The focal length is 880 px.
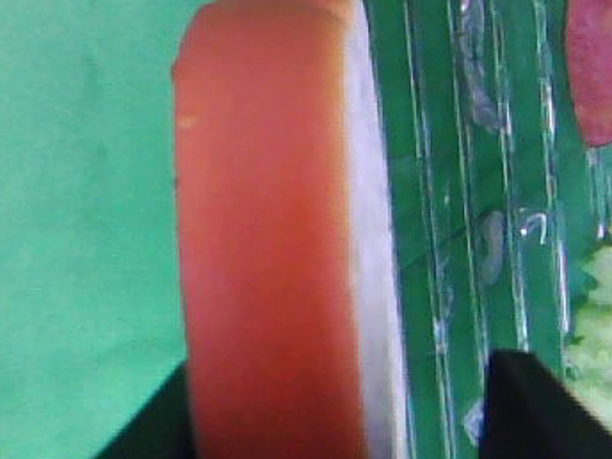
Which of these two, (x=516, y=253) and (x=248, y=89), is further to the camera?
(x=516, y=253)

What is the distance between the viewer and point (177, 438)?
0.312 feet

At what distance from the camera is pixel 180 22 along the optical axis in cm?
21.6

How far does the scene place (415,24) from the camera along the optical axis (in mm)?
217

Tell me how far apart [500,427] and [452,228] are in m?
0.124

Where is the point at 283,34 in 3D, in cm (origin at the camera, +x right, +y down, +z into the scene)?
(-0.2, -2.0, 8.8)

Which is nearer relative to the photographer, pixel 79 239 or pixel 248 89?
pixel 248 89

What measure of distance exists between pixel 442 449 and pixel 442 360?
2.5 centimetres

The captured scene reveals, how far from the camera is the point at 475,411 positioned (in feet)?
0.772

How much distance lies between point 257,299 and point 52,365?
16.2cm

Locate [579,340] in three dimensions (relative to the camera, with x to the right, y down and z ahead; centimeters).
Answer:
(7.2, 2.9, 23.0)

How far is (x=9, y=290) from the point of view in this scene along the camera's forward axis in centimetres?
22.9

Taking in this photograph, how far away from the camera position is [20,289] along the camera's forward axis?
0.229 m

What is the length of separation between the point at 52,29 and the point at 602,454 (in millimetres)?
172

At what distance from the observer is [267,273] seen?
8.5 centimetres

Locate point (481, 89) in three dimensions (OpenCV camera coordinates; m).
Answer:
(0.045, -0.036, 0.220)

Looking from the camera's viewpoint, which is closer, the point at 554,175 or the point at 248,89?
the point at 248,89

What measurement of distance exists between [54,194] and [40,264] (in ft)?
0.060

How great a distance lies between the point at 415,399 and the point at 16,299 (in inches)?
4.17

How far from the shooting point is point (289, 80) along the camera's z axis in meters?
0.086

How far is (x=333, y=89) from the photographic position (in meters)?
0.086
